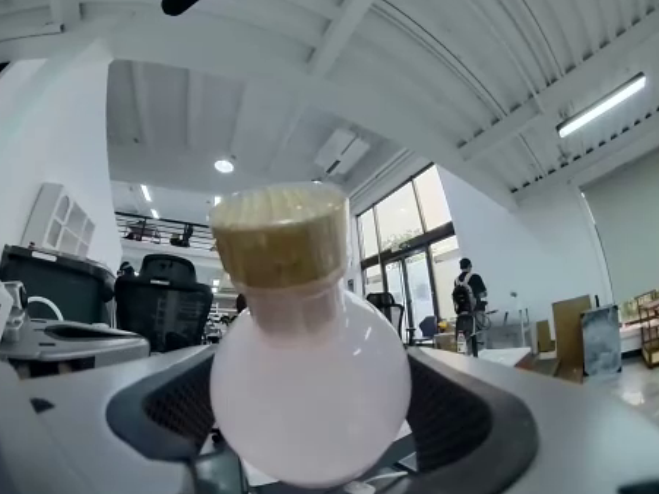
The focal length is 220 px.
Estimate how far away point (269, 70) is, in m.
1.262
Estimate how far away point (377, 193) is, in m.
6.063
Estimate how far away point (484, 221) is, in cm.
324.8
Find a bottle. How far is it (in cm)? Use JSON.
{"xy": [310, 373], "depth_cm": 5.8}
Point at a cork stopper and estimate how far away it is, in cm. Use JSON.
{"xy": [284, 234], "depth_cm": 4.9}
